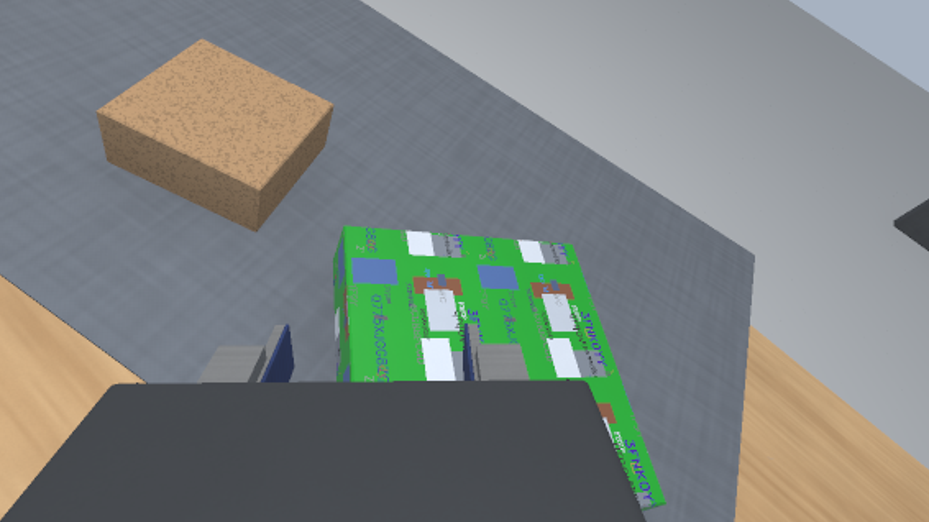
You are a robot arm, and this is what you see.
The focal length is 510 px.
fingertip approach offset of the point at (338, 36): 26 cm
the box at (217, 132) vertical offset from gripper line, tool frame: 5 cm up
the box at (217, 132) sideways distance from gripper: 8 cm to the left
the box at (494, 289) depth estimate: 24 cm
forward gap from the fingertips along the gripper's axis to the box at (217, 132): 10 cm
